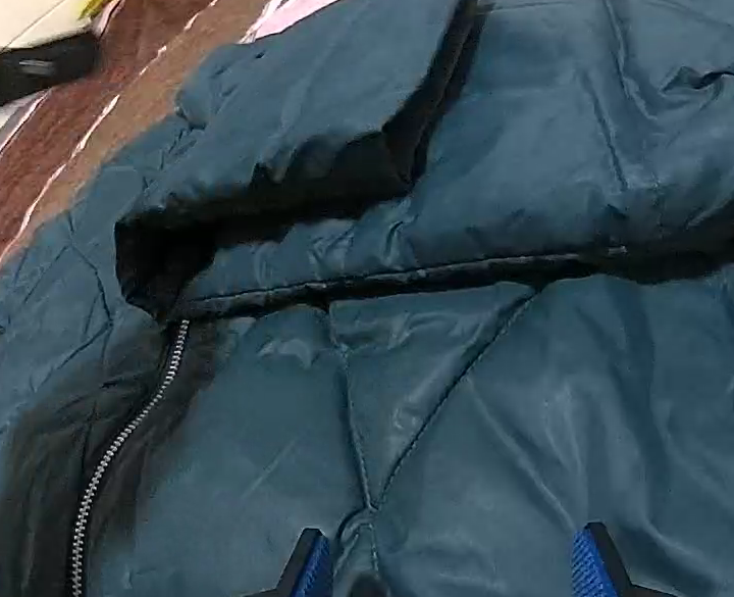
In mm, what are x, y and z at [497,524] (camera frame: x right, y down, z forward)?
(29, 50, 129)

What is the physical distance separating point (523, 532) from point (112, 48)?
1375 mm

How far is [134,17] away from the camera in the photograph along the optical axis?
1288mm

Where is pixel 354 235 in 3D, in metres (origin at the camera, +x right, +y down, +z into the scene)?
(-0.004, -0.021, 0.206)

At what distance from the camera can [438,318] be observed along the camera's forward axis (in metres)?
0.180

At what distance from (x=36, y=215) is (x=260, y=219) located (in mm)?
591

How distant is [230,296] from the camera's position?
0.237 meters

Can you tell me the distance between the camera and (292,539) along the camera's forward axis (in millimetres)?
154

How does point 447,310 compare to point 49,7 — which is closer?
point 447,310

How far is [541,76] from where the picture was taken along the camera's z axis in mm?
202

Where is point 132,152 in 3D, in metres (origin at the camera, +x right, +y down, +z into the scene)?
(-0.188, -0.119, 0.462)

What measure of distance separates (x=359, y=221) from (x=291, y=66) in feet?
0.321

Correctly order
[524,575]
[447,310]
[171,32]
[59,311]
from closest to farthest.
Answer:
[524,575]
[447,310]
[59,311]
[171,32]

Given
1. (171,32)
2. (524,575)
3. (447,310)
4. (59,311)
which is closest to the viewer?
(524,575)

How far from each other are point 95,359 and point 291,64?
16.4 cm

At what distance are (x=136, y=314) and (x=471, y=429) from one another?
204mm

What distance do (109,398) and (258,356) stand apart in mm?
85

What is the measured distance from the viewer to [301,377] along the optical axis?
0.194 m

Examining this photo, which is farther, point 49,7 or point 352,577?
point 49,7

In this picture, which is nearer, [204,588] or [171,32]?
[204,588]

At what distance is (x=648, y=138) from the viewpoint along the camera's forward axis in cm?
16.2

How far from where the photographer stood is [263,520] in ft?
0.531

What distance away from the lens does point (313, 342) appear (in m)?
0.203
